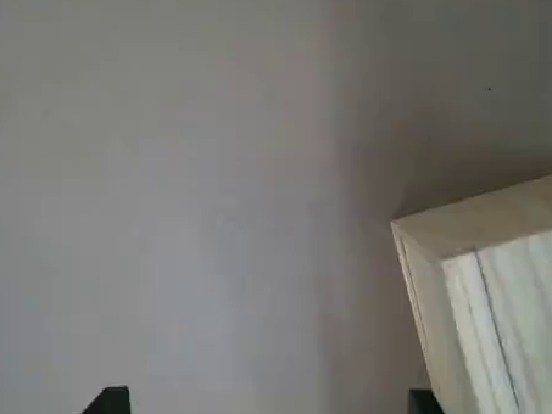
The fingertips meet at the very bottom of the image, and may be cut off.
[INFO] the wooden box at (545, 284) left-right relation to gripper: right
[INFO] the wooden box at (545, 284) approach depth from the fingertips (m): 0.223
